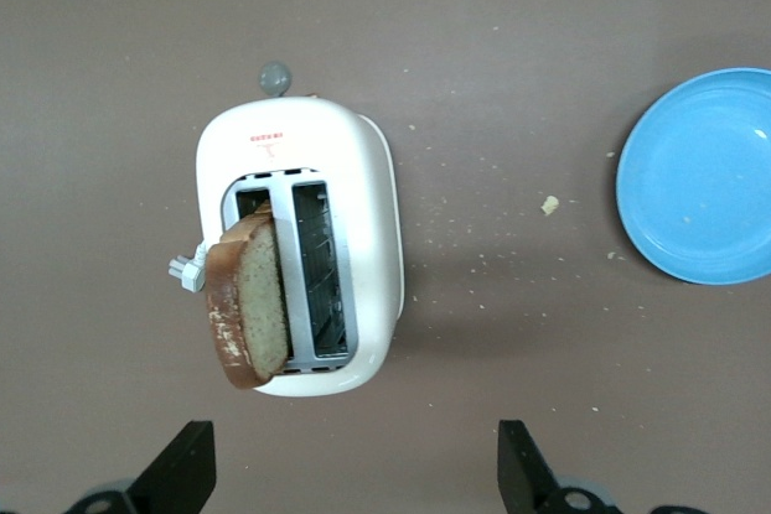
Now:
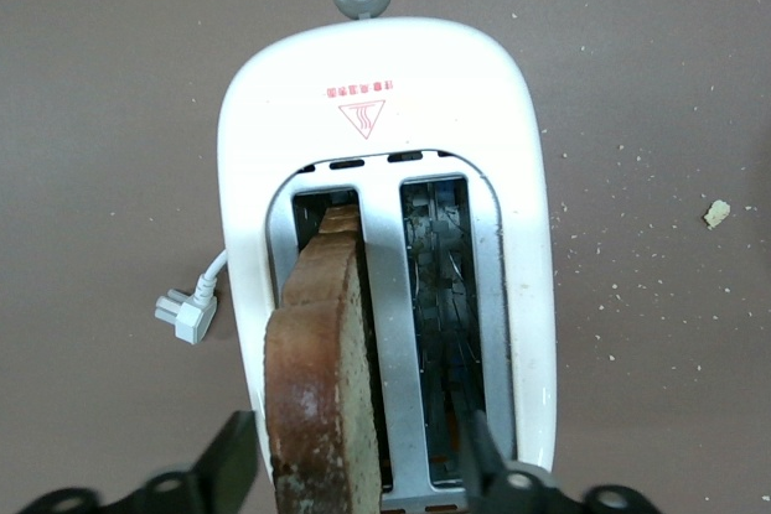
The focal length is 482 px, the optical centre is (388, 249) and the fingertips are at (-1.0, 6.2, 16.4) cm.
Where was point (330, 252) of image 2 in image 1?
[251, 221]
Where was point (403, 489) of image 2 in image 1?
[299, 358]
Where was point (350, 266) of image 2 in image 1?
[260, 228]
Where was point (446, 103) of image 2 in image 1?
[311, 143]
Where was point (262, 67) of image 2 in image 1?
[217, 124]
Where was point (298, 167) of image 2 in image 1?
[237, 177]
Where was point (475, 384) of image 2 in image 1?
[337, 298]
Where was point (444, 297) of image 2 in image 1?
[322, 250]
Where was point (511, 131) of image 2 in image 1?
[347, 157]
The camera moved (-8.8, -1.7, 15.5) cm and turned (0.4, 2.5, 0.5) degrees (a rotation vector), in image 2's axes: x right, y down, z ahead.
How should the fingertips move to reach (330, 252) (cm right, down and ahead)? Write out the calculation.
Same point in image 1: (251, 221)
Lens distortion: small
Corrected for the turn = (251, 221) rotated by (-0.4, -2.5, -0.5) degrees = (228, 225)
Disparity in x = 228 - 330 = -102 px
Pixels from centre = 228 - 388 = -160 px
Depth = (focal length * move right - pixels from centre * move ahead) / disparity = (482 * (-8.8) - (-160) * 15.5) / (-102) = (-4241.6 - (-2480)) / (-102) = -1761.6 / (-102) = 17.3 cm
Right of the camera = (x - centre x) * depth / focal length = (330 - 388) * 17.3 / 482 = -2.1 cm
Down from the camera = (y - centre y) * depth / focal length = (252 - 249) * 17.3 / 482 = 0.1 cm
From the fingertips = (right, down, depth) - fingertips = (-2.1, 0.1, 17.3) - (-1.0, 6.2, 16.4) = (-1.1, -6.1, 0.9) cm
Between the fingers? no
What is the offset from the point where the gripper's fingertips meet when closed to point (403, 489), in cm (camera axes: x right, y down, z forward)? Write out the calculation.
Same point in image 1: (299, 358)
Lens distortion: small
Corrected for the turn = (299, 358) rotated by (-0.4, -2.5, -0.5) degrees = (278, 363)
Disparity in y = 363 - 489 = -126 px
Pixels from centre = 363 - 249 = 114 px
Depth = (focal length * move down - pixels from centre * move ahead) / disparity = (482 * (-1.7) - 114 * 15.5) / (-126) = (-819.4 - 1767) / (-126) = -2586.4 / (-126) = 20.5 cm
Right of the camera ≈ 0.7 cm
Down from the camera ≈ 10.3 cm
From the fingertips = (right, down, depth) - fingertips = (0.7, 10.3, 20.5) - (-1.0, 6.2, 16.4) = (1.7, 4.1, 4.1) cm
Between the fingers? no
